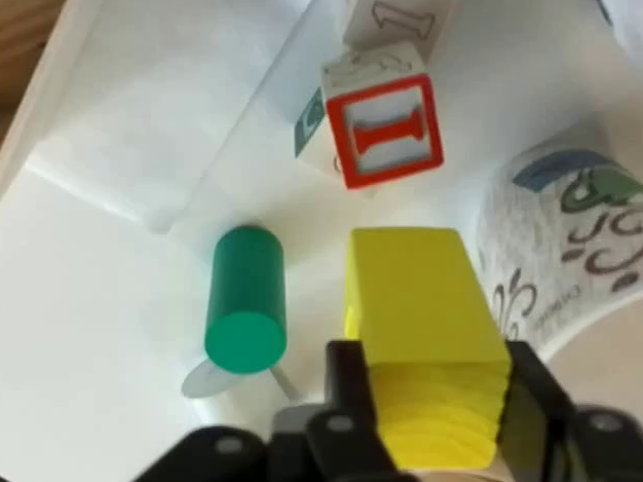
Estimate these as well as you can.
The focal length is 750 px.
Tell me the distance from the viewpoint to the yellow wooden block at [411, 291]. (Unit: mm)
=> 174 mm.
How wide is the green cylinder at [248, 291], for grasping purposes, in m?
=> 0.027 m.
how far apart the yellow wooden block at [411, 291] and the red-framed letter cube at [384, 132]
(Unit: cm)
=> 6.1 cm.
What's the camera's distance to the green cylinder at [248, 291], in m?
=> 0.259 m.
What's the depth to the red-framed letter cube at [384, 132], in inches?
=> 8.4 in.
